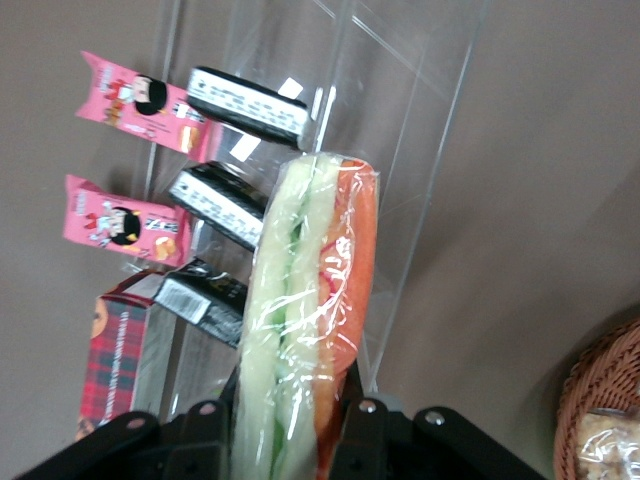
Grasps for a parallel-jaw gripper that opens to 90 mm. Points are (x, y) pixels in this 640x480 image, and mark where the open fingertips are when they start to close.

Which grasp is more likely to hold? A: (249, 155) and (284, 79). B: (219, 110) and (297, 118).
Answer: A

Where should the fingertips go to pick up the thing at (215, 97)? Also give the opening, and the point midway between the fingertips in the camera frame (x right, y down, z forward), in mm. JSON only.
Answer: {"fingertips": [[246, 151], [270, 75]], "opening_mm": 53, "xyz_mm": [-45, -85, 260]}

